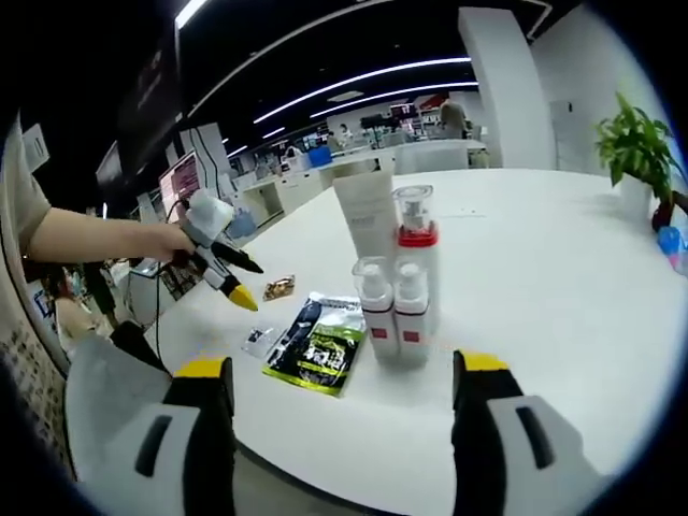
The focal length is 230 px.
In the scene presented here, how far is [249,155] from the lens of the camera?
4825mm

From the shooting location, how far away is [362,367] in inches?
9.15

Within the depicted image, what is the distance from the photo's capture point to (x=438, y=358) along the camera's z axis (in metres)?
0.21

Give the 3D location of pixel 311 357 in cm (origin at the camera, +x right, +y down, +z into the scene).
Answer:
(-3.8, 12.5, 25.9)

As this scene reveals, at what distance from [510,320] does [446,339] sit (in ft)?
0.29

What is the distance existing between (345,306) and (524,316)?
0.25 meters

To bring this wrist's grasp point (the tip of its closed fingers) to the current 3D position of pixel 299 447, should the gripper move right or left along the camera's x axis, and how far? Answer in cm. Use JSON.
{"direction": "left", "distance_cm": 5.2}

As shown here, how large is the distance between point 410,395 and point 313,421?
0.10 metres

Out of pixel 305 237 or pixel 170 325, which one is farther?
pixel 305 237

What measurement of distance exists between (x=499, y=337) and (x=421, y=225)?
0.532 feet

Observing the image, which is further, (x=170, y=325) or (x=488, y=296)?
(x=170, y=325)

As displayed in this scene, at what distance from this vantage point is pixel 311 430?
17.4cm

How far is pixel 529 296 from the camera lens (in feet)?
0.75

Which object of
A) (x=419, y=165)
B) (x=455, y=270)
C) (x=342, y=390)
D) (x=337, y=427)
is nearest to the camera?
(x=337, y=427)

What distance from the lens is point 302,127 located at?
192.34 inches

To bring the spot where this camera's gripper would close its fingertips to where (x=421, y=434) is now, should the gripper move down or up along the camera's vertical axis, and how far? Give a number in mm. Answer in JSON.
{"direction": "down", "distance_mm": 101}

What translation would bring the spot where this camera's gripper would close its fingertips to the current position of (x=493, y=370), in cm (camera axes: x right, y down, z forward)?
(5.5, -0.6, -5.5)

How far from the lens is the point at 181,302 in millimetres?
497

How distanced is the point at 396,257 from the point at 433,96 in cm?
582.3

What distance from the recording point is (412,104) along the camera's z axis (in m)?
3.89

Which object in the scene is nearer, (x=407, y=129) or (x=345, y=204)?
(x=345, y=204)

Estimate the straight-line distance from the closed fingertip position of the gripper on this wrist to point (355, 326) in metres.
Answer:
0.17

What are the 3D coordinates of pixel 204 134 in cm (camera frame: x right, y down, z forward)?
(-282.6, -252.4, 352.8)

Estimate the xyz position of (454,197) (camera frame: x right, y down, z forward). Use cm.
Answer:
(34.6, -18.5, 61.9)

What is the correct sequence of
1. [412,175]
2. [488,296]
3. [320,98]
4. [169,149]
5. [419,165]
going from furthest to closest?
[320,98] → [169,149] → [419,165] → [412,175] → [488,296]

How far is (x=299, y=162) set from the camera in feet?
9.32

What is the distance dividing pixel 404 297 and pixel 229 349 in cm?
28.8
